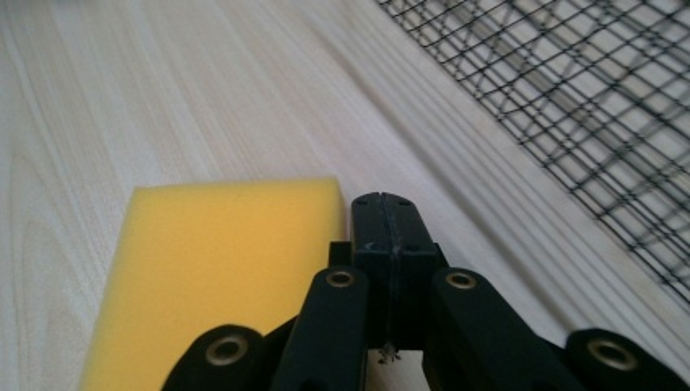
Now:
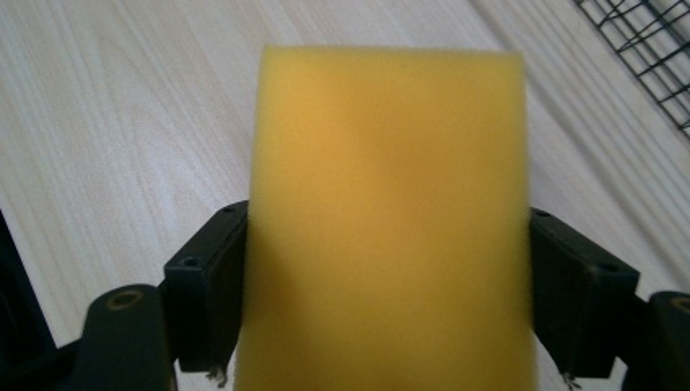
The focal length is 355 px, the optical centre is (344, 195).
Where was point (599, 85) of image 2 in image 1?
[509, 175]
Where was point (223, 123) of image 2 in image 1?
[118, 232]
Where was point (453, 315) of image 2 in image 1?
out of view
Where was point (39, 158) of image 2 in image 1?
out of view
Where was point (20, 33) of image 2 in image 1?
out of view
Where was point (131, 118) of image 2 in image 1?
[23, 231]
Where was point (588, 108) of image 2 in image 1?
[499, 199]
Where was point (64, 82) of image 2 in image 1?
out of view
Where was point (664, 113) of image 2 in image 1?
[581, 201]
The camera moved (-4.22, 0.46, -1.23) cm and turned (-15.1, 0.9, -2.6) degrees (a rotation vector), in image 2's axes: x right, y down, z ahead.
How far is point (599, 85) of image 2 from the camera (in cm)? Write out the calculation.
Same point in image 1: (509, 175)
Lens distortion: small
With the camera's turn undone = (509, 175) rotated by (15.1, -0.9, 2.6) degrees = (513, 86)
Parallax in x = 513 - 599 = -86 px
Pixels from centre = 513 - 344 = 169 px
Depth = (focal length * move right - pixels from centre * move ahead) / parallax = (355 * (-4.22) - 169 * (-1.23)) / (-86) = (-1498.1 - (-207.87)) / (-86) = -1290.23 / (-86) = 15.0 cm
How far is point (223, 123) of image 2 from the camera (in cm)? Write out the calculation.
Same point in image 1: (118, 232)
Lens distortion: small
With the camera's turn undone = (118, 232) rotated by (15.1, -0.9, 2.6) degrees = (108, 127)
Parallax in x = 108 - 223 = -115 px
Pixels from centre = 108 - 344 = -236 px
Depth = (focal length * move right - pixels from centre * move ahead) / parallax = (355 * (-4.22) - (-236) * (-1.23)) / (-115) = (-1498.1 - 290.28) / (-115) = -1788.38 / (-115) = 15.6 cm
